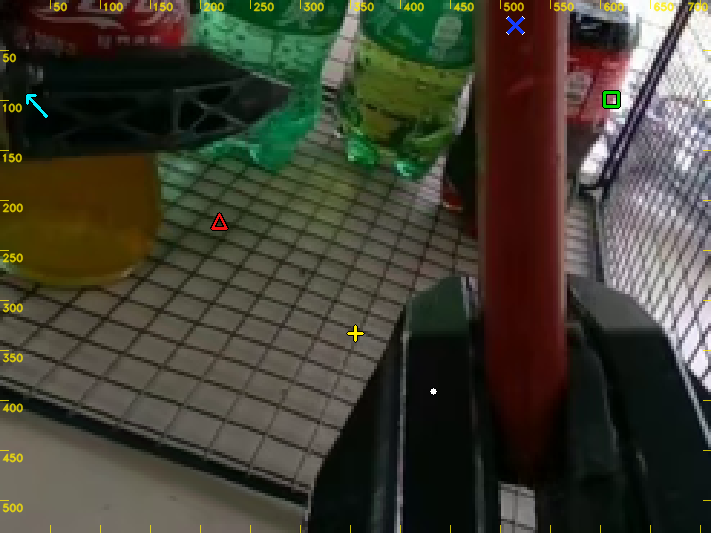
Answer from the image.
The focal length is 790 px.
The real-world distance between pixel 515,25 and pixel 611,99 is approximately 30.8 cm.
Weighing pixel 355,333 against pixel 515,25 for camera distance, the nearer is pixel 515,25.
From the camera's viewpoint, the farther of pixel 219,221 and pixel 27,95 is pixel 219,221.
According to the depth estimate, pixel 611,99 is 34.9 cm from the camera.
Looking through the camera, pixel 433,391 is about 7.0 cm away.
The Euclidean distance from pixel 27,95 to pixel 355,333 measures 12.9 cm.
